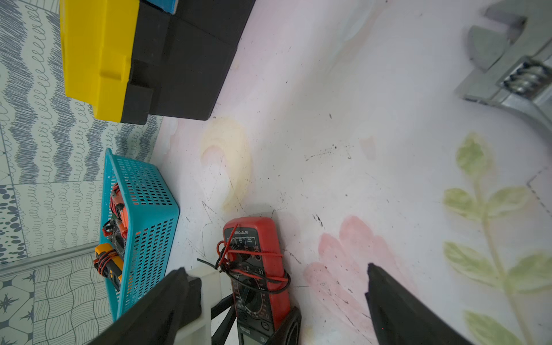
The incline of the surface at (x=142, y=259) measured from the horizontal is 78 deg.
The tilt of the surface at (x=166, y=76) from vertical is 10 deg.
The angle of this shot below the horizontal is 49 deg.
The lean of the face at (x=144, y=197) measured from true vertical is 15 deg.
